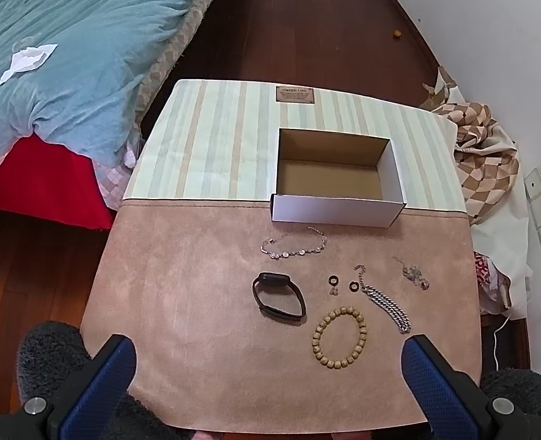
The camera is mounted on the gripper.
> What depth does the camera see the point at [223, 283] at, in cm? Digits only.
41.8
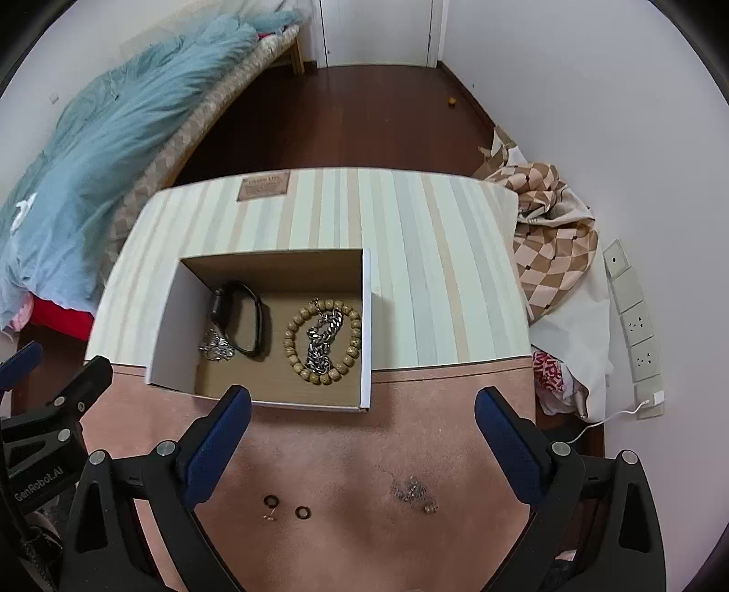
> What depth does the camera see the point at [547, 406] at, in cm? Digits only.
57.9
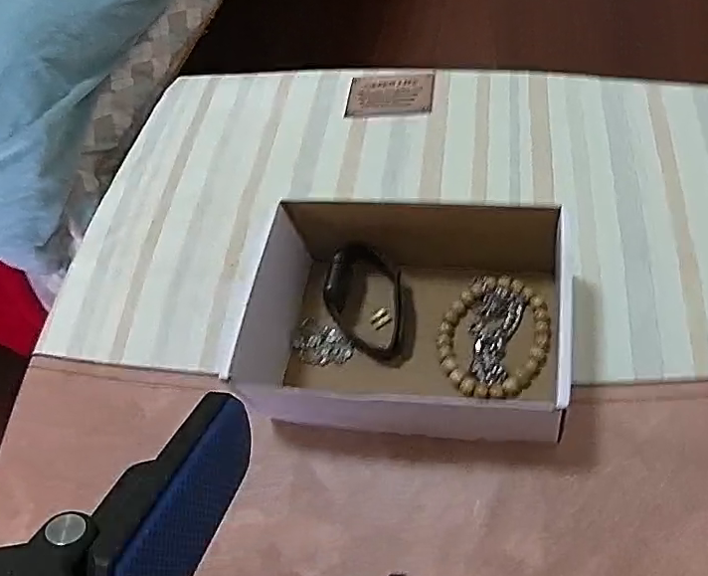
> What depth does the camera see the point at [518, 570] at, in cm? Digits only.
30.1
